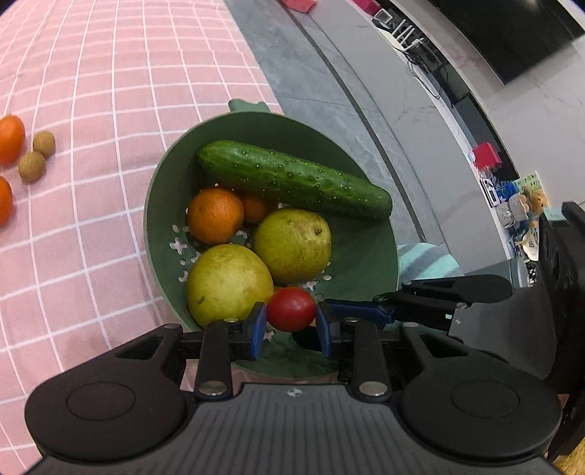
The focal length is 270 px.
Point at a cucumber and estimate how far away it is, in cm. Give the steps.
Pixel: (295, 182)
Edge pixels: (288, 204), (301, 159)
Span in pixels = sqrt((301 - 288)^2 + (204 - 159)^2) = 47 px
Real span ≈ 3.5 cm
Distance = focal length * real span / span in pixels = 270 * 3.5 / 47 = 20.1 cm
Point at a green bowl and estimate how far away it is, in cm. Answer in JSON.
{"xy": [362, 269], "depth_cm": 24.3}
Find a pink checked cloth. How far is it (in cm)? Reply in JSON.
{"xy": [116, 78], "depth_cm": 21.7}
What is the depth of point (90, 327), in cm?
15.2
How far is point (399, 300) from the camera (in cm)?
17.2
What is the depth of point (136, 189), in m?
0.204
